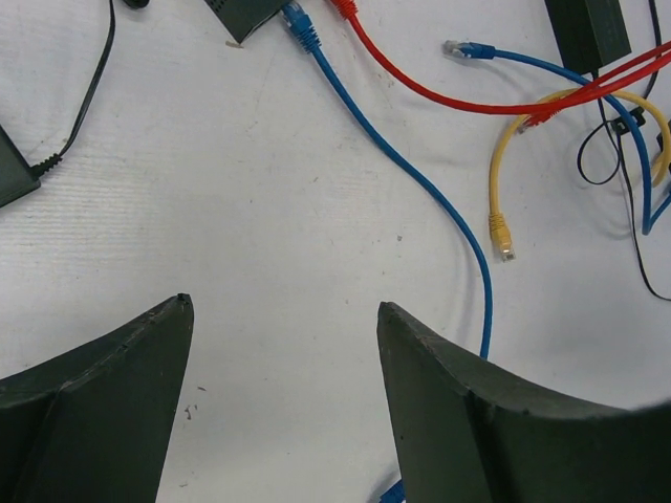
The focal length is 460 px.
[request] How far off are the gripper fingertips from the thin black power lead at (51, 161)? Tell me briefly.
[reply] My estimate: 17.1 centimetres.
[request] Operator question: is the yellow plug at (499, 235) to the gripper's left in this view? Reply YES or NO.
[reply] NO
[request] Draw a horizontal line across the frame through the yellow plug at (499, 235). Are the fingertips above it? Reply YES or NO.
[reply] NO.
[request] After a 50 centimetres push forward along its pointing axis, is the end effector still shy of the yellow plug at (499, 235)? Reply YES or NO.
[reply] NO
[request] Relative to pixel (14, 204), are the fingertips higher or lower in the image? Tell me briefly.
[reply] In the image, the fingertips appear lower than pixel (14, 204).
